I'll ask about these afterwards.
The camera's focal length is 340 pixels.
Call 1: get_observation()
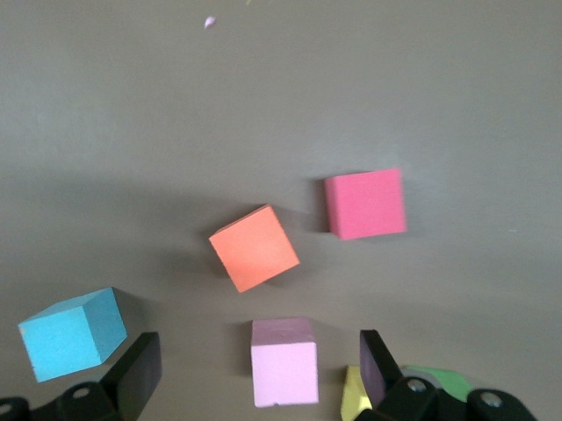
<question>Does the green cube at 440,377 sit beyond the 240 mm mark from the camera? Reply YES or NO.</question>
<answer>YES</answer>
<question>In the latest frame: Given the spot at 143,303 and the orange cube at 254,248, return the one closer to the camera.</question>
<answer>the orange cube at 254,248</answer>
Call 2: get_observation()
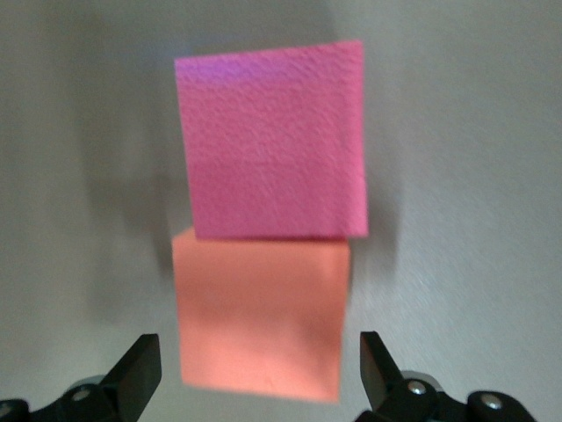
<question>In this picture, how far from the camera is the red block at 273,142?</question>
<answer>approx. 112 mm</answer>
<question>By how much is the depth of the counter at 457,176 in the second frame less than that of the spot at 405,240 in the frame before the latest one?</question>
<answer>210 mm</answer>
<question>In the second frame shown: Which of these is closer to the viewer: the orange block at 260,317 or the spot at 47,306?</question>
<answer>the orange block at 260,317</answer>
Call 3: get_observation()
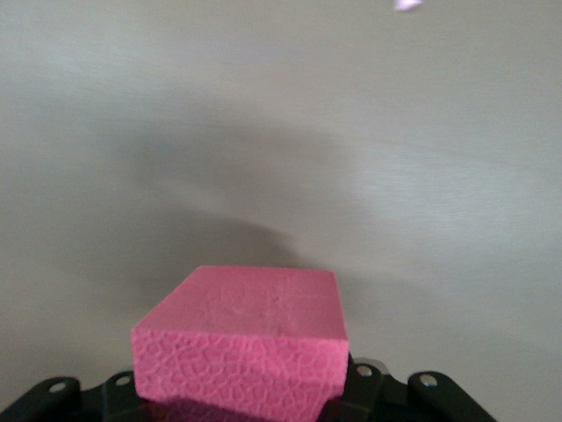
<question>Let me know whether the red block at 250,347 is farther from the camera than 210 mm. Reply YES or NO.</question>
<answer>NO</answer>
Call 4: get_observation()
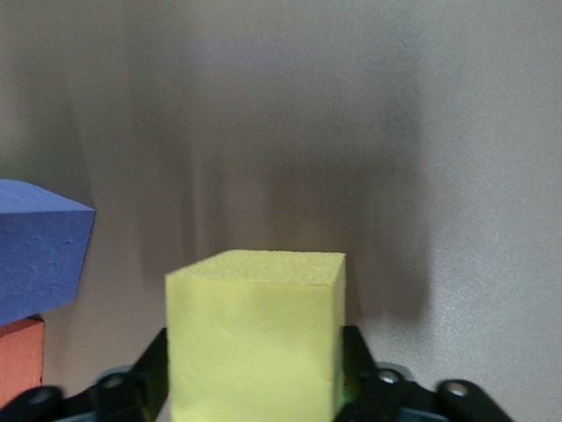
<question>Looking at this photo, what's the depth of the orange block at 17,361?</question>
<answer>approx. 192 mm</answer>
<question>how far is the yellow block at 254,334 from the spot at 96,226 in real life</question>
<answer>approx. 131 mm</answer>
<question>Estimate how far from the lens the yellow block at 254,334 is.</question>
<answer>approx. 106 mm</answer>
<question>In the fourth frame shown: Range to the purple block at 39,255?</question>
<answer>approx. 168 mm</answer>
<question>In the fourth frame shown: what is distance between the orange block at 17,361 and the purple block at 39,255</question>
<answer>approx. 74 mm</answer>
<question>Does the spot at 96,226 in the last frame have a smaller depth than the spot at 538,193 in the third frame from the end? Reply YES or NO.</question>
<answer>NO</answer>
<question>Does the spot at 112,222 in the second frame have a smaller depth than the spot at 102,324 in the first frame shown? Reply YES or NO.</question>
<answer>YES</answer>
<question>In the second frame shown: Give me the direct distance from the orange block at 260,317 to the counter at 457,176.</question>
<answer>approx. 110 mm</answer>
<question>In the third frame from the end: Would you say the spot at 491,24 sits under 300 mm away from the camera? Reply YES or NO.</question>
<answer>YES</answer>
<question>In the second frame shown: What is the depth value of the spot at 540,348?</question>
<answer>approx. 168 mm</answer>
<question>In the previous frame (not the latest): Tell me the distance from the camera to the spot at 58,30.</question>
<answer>approx. 199 mm</answer>
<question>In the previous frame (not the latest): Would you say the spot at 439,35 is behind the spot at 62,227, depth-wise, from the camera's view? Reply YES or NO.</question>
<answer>NO</answer>
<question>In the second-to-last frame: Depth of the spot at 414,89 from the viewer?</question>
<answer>approx. 188 mm</answer>
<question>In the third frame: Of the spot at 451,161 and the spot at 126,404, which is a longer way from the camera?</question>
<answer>the spot at 451,161</answer>
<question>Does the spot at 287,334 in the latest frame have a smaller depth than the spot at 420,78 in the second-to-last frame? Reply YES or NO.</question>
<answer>YES</answer>
